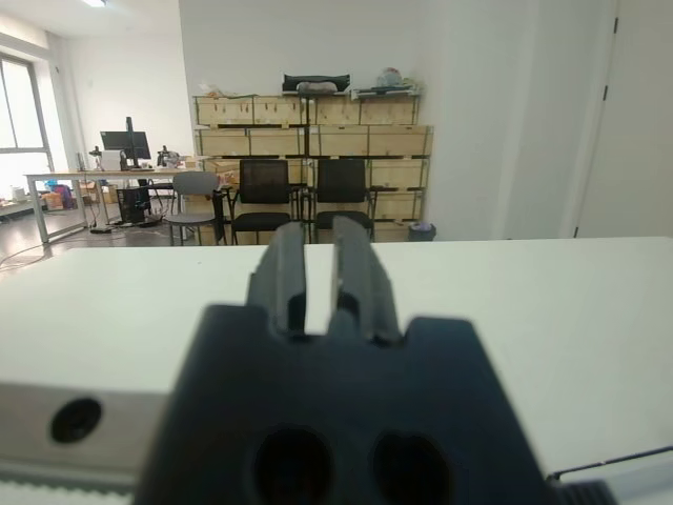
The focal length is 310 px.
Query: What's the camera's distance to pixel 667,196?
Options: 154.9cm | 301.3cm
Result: 154.9cm
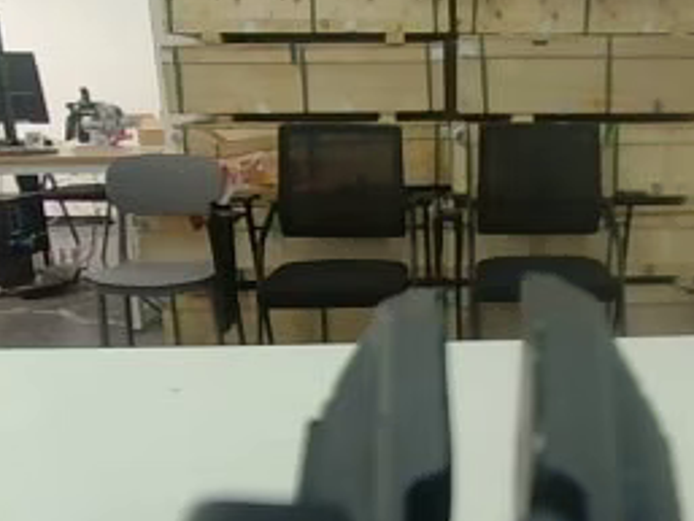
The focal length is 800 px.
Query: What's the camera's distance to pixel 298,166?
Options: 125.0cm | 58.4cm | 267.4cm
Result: 267.4cm
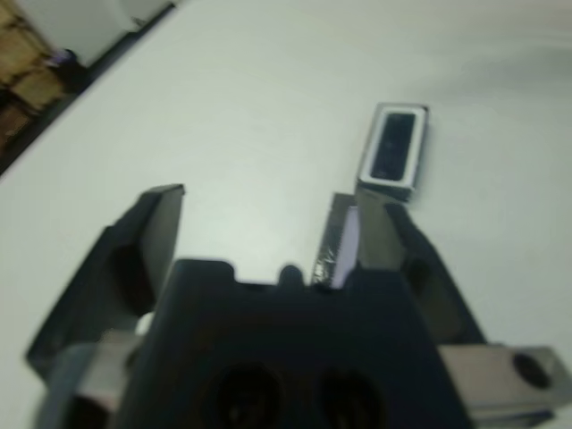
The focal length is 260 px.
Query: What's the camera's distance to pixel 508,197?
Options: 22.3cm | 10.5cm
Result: 22.3cm
